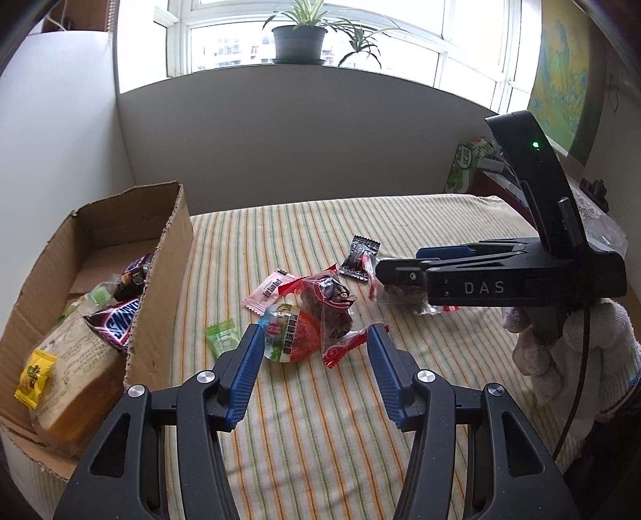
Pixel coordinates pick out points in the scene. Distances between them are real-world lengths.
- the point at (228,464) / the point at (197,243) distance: 8 inches.
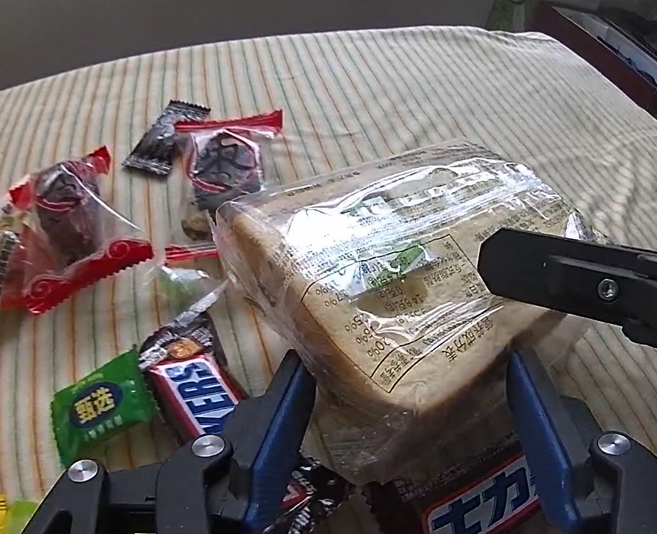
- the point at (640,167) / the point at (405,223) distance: 9 inches.
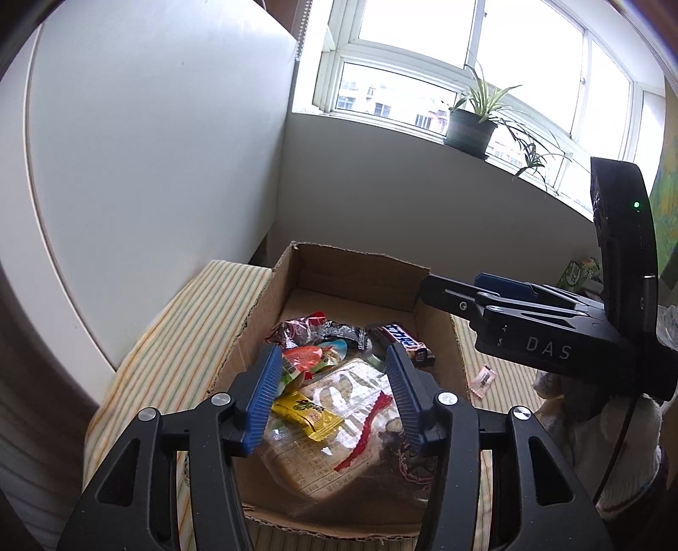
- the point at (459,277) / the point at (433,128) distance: 36 inches.
